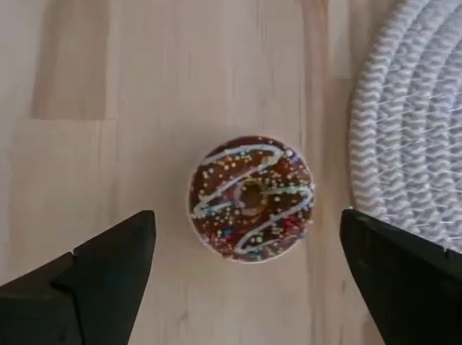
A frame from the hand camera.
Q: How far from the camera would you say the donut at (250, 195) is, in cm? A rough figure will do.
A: 12cm
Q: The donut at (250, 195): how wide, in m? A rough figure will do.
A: 0.04m
